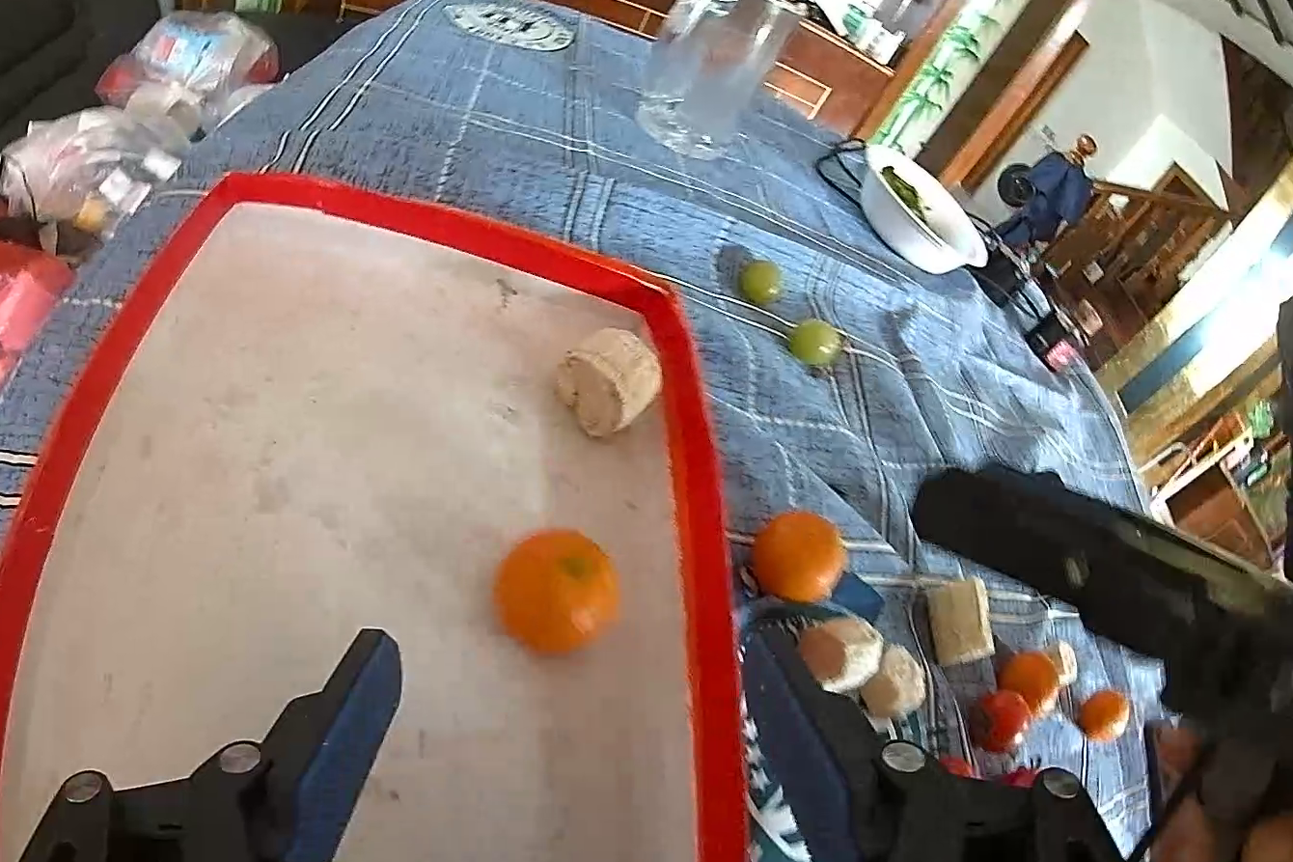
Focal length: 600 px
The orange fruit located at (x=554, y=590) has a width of 3.5 centimetres.
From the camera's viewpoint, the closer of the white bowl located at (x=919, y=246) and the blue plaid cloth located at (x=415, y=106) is the blue plaid cloth.
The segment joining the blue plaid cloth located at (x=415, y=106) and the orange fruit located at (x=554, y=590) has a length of 32.2 centimetres.
